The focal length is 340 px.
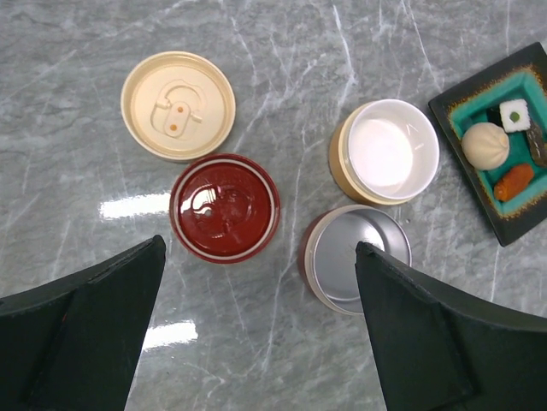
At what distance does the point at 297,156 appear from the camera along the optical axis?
393 millimetres

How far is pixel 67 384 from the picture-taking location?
8.1 cm

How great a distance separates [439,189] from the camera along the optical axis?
42.9 cm

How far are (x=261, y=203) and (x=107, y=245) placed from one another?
0.551 ft

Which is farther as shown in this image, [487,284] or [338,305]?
[487,284]

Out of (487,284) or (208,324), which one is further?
(487,284)

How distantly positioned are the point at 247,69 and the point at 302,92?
0.069m

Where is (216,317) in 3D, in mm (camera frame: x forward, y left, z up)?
(363, 61, -119)

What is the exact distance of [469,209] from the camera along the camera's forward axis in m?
0.436

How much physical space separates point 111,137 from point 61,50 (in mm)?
105

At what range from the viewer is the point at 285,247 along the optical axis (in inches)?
15.09

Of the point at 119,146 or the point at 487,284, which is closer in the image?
the point at 119,146

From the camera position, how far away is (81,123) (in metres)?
0.348

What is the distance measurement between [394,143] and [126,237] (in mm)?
323

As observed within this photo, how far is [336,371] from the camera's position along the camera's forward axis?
0.386 metres

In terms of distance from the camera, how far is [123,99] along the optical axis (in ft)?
1.119

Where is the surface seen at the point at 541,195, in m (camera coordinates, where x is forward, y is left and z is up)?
(0.439, -0.358, 0.016)
